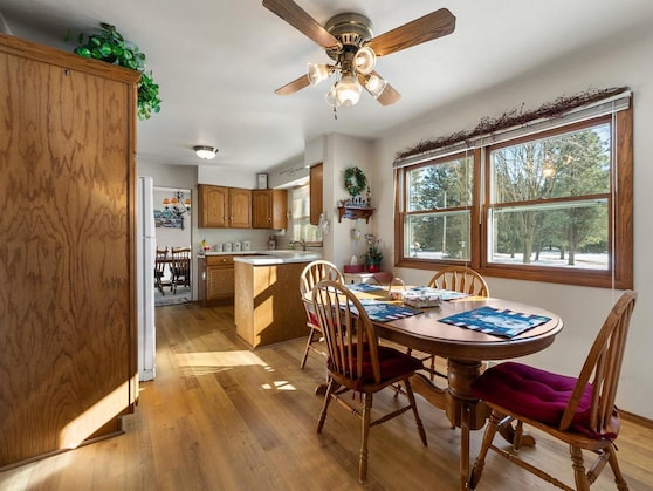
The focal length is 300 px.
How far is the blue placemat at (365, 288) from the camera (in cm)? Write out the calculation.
Opposite edges: (346, 284), (383, 290)
True size ≈ 29.4 cm
Size in the image = √((383 - 346)² + (290 - 284)²) = 37 px
Depth = focal length × true size / size in the image = 300 × 29.4 / 37 = 238.4 cm
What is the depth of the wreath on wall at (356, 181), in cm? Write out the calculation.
Opposite edges: (355, 166), (355, 196)
True size ≈ 37.8 cm
Size in the image = 196 - 166 = 30 px
Depth = focal length × true size / size in the image = 300 × 37.8 / 30 = 378.0 cm
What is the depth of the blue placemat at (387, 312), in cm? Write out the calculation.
Opposite edges: (361, 305), (422, 312)
True size ≈ 33.2 cm
Size in the image = √((422 - 361)² + (312 - 305)²) = 61 px
Depth = focal length × true size / size in the image = 300 × 33.2 / 61 = 163.3 cm
